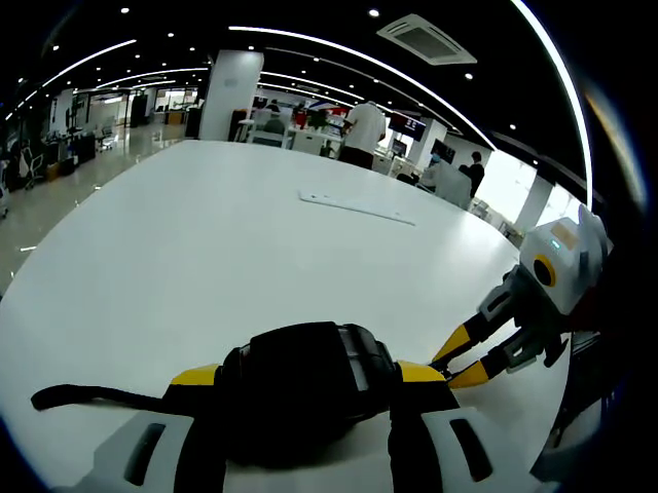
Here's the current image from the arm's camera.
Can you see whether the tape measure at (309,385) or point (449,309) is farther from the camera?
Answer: point (449,309)
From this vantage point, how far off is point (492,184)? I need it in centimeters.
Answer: approximately 416.2 centimeters
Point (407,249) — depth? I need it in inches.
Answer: approximately 14.8 inches
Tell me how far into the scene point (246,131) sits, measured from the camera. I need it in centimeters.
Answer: approximately 293.2 centimeters
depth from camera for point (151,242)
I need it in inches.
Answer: approximately 8.0 inches
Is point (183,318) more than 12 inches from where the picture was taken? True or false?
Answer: false
